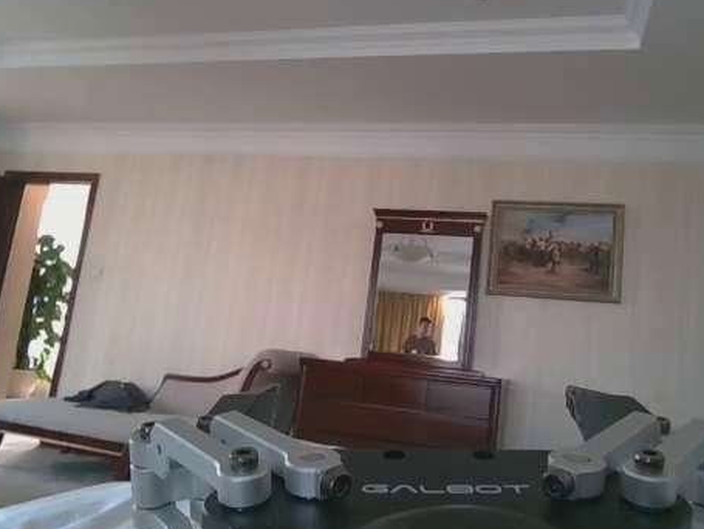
The picture puts point (211,8) at a depth of 10.1 feet.
Point (393,358) lies at roughly 12.3 feet from the camera.
From point (495,347) to point (79,296) it is 10.0 feet.
The camera is separated from point (79,296) by 15.1 feet.
In this photo, of point (700,54) and point (624,358), the one closer to the camera is point (700,54).
